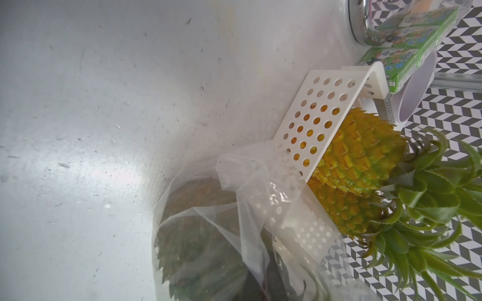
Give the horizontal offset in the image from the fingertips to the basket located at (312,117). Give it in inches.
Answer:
right by 2.9 in
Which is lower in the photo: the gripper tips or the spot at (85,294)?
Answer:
the spot at (85,294)
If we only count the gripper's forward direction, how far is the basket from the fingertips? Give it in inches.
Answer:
5.3 in
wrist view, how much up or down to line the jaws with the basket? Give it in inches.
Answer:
up by 1.5 in
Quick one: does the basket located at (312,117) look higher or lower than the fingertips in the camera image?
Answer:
higher
